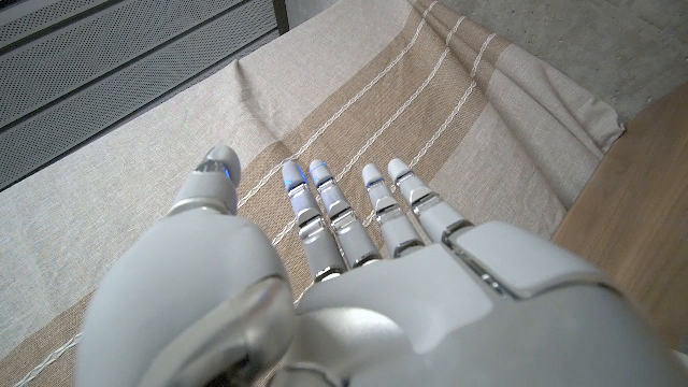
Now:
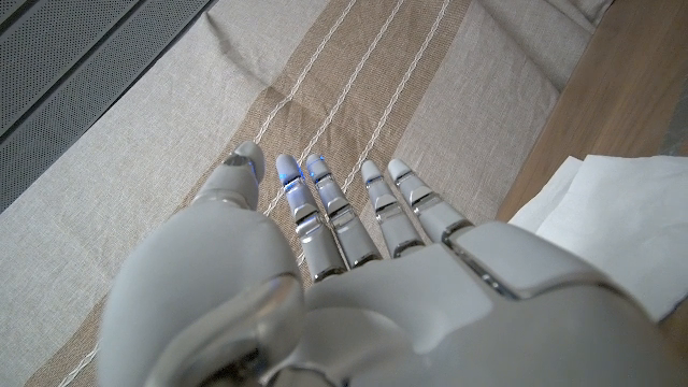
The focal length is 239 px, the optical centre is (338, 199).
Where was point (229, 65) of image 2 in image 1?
[245, 112]
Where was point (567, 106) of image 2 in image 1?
[573, 230]
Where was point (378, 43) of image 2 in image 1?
[393, 123]
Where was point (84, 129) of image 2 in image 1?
[97, 130]
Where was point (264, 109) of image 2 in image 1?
[269, 162]
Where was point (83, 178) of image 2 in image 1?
[66, 191]
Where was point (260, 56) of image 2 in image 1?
[277, 110]
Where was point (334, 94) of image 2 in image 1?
[341, 161]
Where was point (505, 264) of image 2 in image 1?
on the gripper
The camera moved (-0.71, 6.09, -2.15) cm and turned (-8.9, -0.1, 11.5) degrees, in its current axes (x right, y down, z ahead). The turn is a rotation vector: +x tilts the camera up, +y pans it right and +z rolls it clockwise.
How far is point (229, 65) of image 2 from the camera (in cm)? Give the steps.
Same point in image 1: (245, 112)
Lens distortion: small, but non-square pixels can throw off triangulation
Depth ≈ 55.4 cm
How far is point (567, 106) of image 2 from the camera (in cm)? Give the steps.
Same point in image 1: (573, 230)
Lens distortion: small, but non-square pixels can throw off triangulation
Depth ≈ 46.5 cm
